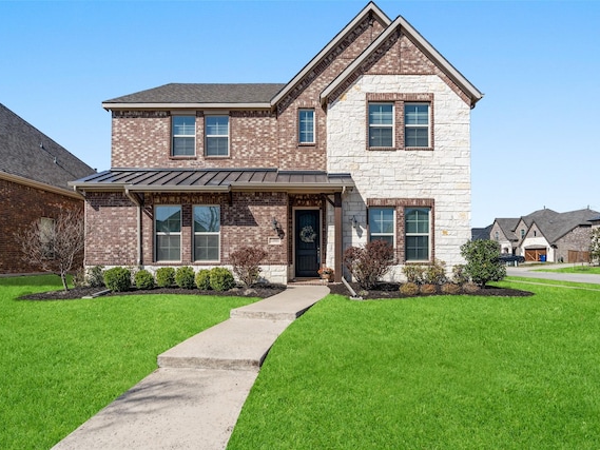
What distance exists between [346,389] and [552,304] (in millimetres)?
7893

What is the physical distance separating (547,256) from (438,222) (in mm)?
52029

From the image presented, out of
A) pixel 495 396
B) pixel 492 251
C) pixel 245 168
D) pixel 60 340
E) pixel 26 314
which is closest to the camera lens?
pixel 495 396

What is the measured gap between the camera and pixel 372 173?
13.5m

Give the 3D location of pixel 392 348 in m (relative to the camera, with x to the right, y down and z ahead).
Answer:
(1.57, 2.07, 6.43)

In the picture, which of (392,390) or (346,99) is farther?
(346,99)

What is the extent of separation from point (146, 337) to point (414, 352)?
480 centimetres

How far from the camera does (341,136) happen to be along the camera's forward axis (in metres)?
13.6

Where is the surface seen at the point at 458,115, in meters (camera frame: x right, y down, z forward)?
(5.61, -3.89, 13.45)

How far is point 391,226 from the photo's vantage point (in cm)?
1349

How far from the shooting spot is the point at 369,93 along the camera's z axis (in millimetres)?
13506

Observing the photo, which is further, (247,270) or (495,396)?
(247,270)

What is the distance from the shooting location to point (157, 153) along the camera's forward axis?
1542 centimetres

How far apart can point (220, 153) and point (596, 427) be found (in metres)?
13.9

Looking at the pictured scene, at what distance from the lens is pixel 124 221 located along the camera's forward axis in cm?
1362

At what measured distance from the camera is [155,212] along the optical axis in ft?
45.1

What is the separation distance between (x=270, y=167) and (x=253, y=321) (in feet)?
26.4

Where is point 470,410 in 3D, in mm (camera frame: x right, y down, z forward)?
(1961, 2127, 4349)

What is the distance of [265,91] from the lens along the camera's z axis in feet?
55.4

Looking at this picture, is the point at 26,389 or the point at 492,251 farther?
the point at 492,251

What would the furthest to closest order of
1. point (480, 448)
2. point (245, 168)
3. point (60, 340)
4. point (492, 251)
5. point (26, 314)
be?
point (245, 168)
point (492, 251)
point (26, 314)
point (60, 340)
point (480, 448)

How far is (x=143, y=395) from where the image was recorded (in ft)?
15.9

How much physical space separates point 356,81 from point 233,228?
6.75 metres
